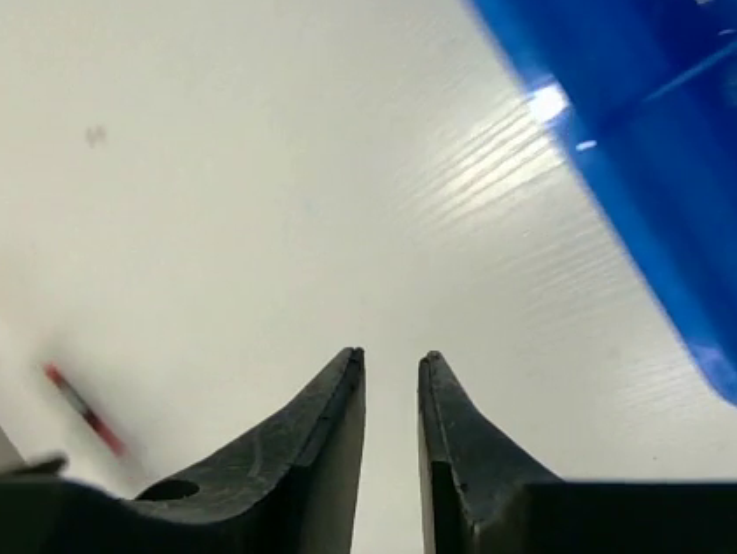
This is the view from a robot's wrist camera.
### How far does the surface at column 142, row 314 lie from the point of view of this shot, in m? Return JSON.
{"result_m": 0.540}

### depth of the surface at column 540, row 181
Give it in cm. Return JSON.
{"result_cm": 28.7}

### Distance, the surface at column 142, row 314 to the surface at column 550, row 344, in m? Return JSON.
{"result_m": 0.340}

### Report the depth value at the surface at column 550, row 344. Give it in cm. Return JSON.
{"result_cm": 32.0}

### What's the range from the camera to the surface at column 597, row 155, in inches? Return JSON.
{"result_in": 7.1}

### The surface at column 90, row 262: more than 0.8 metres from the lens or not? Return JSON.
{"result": false}

